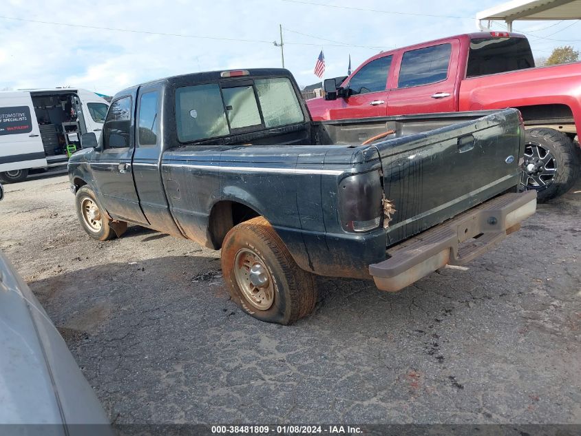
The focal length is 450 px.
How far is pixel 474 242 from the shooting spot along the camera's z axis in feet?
10.3

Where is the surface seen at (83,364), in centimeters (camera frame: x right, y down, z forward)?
(-143, 101, 308)

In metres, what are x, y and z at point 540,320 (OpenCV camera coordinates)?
(1.71, 0.70, 3.05)

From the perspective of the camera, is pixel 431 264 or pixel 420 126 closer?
pixel 431 264

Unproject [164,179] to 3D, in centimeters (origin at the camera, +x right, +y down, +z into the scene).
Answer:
(-110, -34, 389)

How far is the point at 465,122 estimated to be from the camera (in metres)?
3.04

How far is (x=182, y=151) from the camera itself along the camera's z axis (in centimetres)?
368

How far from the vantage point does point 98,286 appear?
14.7 feet

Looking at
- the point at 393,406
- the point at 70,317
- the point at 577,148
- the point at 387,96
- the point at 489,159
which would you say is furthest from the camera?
the point at 387,96

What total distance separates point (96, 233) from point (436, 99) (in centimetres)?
494

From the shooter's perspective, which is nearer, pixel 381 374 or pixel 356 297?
pixel 381 374

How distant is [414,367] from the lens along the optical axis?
268cm

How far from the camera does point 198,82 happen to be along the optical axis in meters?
4.02

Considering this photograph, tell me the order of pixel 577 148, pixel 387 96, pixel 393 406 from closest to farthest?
pixel 393 406 → pixel 577 148 → pixel 387 96

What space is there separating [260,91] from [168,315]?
233 centimetres

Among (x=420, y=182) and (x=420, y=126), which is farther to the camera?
(x=420, y=126)

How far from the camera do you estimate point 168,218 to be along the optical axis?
4.07 m

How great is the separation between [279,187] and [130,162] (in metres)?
2.11

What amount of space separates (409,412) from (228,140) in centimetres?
278

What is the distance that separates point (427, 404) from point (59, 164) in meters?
14.8

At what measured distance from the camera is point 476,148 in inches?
121

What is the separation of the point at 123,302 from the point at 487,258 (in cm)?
336

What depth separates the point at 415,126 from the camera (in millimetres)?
4083
